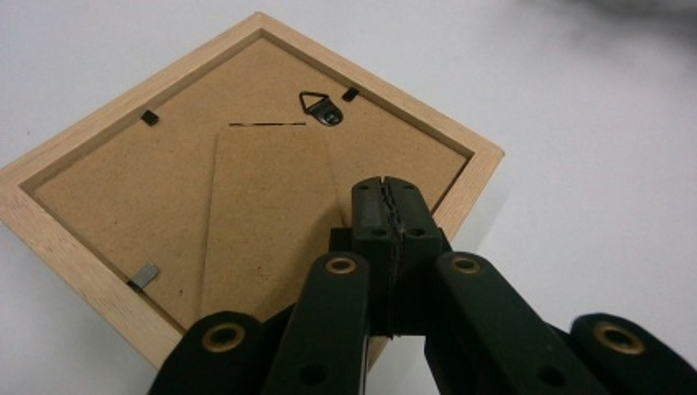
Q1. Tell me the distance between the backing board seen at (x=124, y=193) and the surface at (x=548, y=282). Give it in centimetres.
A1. 16 centimeters.

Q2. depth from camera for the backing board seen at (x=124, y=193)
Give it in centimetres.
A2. 12 centimeters.

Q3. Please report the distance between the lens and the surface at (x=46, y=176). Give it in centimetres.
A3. 11 centimeters.

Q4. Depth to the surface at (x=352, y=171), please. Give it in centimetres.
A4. 13 centimeters.

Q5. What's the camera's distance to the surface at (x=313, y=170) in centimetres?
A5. 13 centimeters.

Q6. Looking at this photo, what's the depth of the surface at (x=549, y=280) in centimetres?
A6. 14 centimeters.

